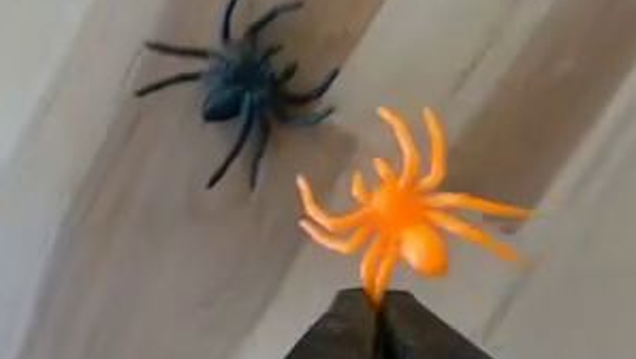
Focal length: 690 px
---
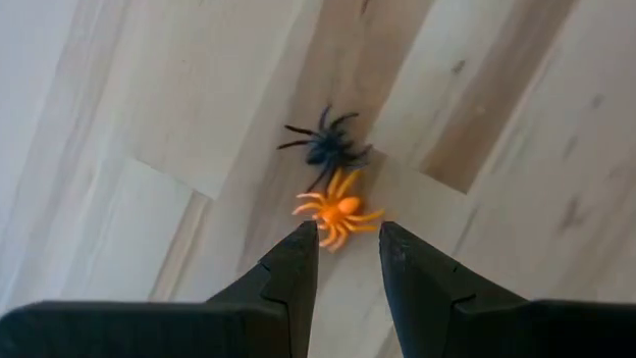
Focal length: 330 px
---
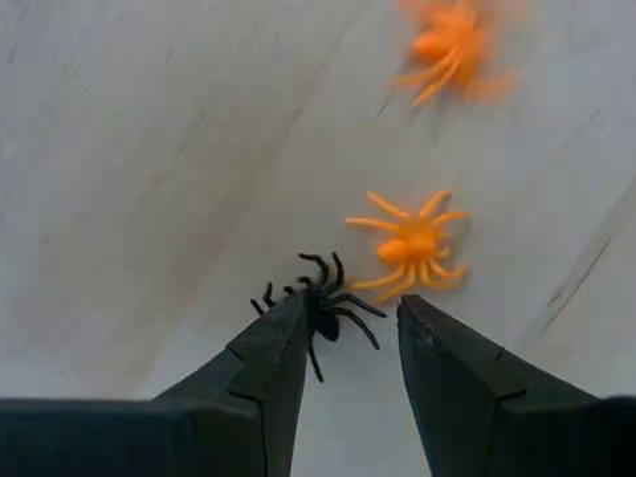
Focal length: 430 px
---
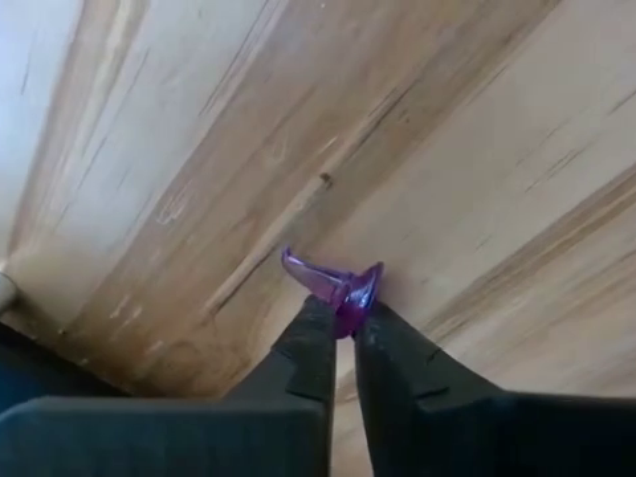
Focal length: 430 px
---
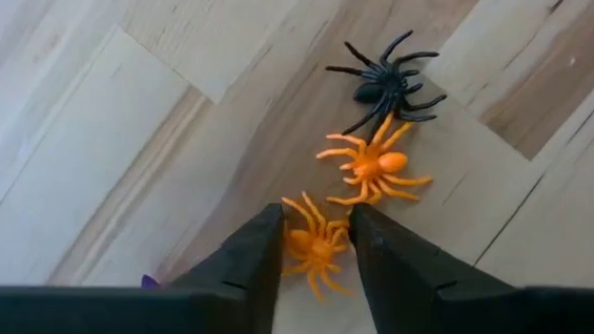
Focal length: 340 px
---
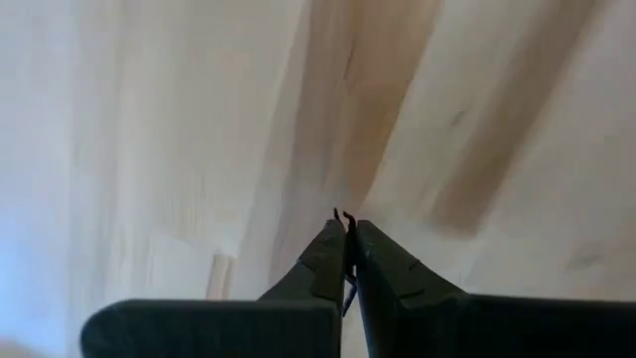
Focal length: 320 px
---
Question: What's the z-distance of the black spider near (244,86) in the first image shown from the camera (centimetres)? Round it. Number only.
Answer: 12

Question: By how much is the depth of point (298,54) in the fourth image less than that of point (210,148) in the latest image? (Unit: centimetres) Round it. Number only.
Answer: 6

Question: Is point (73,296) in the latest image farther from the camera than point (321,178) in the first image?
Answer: yes

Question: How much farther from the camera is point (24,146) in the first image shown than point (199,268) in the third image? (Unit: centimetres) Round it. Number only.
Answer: 3

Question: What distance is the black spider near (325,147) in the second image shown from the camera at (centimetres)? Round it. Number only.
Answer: 13

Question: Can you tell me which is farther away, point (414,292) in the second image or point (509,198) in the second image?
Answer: point (509,198) in the second image

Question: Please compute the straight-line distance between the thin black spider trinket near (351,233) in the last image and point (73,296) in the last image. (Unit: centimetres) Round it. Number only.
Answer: 16

